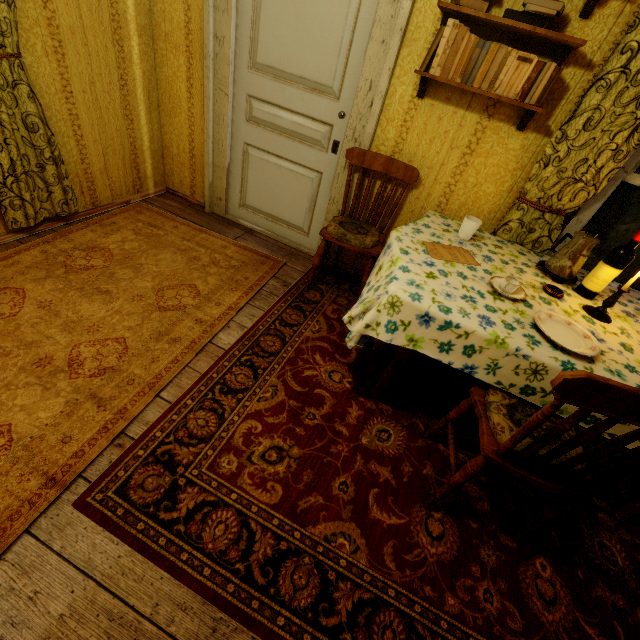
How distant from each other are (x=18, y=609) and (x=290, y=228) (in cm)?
298

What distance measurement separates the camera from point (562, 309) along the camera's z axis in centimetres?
172

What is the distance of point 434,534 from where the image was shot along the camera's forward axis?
1.56 metres

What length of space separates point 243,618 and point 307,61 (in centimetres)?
328

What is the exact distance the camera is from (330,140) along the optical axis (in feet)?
8.64

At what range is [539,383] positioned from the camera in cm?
143

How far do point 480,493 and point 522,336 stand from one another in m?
0.94

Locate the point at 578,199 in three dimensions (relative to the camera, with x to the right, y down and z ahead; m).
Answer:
(1.65, -0.77, 2.04)

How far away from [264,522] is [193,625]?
398mm

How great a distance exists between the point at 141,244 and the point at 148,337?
3.65ft

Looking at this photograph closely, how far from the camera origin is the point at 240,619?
118 centimetres

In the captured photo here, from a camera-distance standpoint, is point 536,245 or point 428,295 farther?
point 536,245

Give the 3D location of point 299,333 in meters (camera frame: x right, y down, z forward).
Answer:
(-0.15, 0.10, 2.37)

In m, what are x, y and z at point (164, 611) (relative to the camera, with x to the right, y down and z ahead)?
(-0.56, 1.06, 1.16)

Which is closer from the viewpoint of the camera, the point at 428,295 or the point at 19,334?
the point at 428,295

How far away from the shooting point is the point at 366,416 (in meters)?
1.97

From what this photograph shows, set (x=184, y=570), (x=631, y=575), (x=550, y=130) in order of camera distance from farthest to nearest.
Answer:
(x=550, y=130) > (x=631, y=575) > (x=184, y=570)

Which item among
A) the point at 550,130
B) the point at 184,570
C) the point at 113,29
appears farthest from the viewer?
the point at 113,29

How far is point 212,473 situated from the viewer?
60.2 inches

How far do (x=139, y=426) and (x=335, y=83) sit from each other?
266cm

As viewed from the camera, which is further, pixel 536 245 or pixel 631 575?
pixel 536 245

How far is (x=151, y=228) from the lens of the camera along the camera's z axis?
9.62 feet

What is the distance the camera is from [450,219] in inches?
93.7
